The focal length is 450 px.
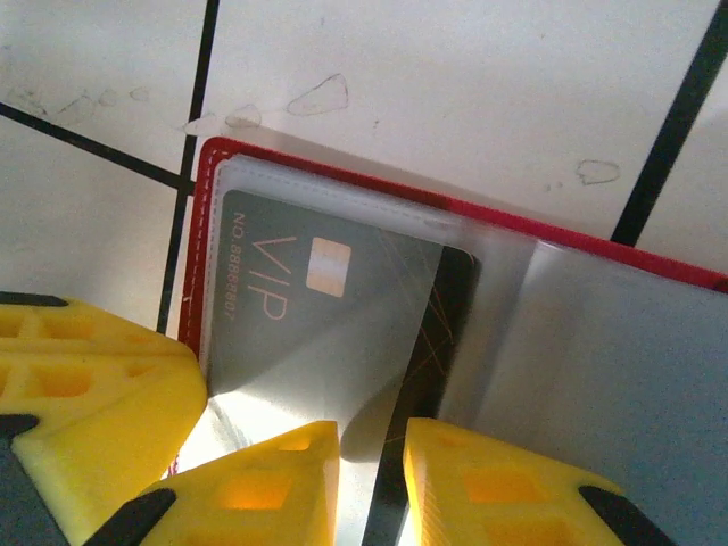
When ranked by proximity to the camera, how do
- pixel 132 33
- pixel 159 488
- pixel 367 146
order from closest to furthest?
pixel 159 488, pixel 367 146, pixel 132 33

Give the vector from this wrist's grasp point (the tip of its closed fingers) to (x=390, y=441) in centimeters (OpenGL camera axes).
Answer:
(0.3, 0.1, 0.2)

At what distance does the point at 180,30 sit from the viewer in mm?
109

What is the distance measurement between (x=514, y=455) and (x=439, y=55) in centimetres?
7.2

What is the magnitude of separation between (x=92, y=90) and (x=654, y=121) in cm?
13.8

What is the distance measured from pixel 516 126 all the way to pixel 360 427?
66mm

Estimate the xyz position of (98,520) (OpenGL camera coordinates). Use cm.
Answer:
(-5.0, -4.6, -8.4)

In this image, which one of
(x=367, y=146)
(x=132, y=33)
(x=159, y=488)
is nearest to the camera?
(x=159, y=488)

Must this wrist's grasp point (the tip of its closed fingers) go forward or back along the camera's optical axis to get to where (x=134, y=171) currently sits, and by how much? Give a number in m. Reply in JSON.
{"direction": "forward", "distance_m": 0.031}

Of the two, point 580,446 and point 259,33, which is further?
point 259,33

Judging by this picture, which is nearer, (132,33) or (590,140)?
(590,140)

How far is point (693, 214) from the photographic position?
7.0 cm

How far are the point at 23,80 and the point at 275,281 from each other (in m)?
0.118

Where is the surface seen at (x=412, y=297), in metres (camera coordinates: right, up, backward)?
(0.009, -0.004, -0.083)

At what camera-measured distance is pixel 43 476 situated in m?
0.075

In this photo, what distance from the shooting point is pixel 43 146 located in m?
0.141

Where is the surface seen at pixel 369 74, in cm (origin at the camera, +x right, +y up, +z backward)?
(0.1, 4.1, -9.0)

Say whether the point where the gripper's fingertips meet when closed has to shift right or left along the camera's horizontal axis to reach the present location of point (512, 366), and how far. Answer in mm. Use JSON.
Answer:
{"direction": "right", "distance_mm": 24}

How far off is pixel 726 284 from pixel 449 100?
0.055 meters

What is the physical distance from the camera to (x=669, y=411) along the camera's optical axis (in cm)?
6.9

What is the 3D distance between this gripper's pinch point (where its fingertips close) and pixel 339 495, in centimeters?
1.6

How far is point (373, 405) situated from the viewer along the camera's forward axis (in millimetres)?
91

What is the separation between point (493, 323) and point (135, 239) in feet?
0.339

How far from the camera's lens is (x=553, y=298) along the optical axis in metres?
0.073

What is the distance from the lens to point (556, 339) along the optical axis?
7.4cm

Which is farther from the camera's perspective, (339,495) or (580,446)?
(339,495)

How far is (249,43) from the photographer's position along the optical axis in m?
0.101
